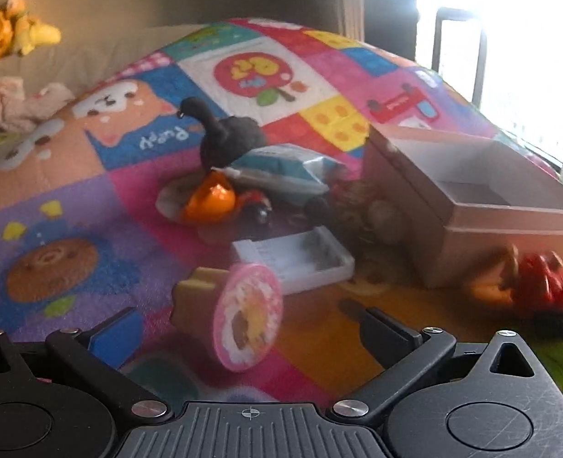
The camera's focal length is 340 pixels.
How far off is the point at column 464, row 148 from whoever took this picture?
around 38 centimetres

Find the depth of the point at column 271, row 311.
around 18 centimetres

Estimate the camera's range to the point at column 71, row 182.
around 30 centimetres

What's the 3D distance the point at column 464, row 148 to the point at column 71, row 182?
around 45 centimetres

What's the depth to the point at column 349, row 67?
around 57 centimetres

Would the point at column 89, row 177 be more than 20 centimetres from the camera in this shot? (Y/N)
Y

